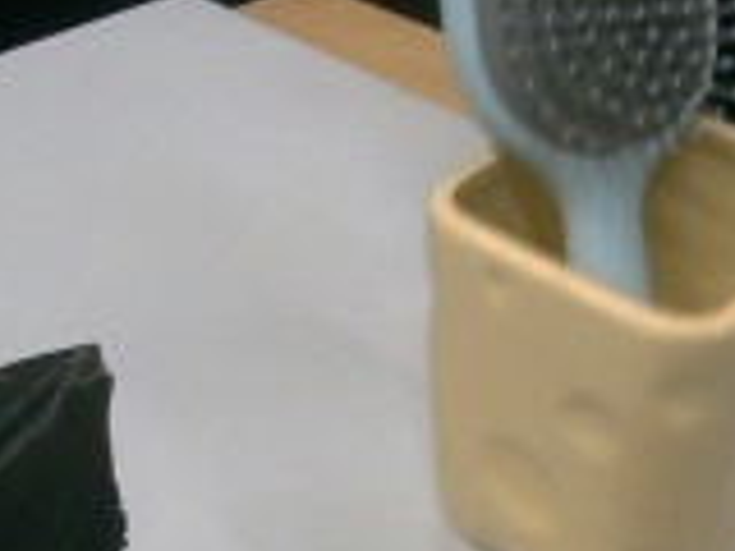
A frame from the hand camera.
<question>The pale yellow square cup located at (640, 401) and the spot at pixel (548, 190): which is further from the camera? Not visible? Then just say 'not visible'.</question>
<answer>spot at pixel (548, 190)</answer>
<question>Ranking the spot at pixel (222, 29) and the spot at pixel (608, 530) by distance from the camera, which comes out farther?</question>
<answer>spot at pixel (222, 29)</answer>
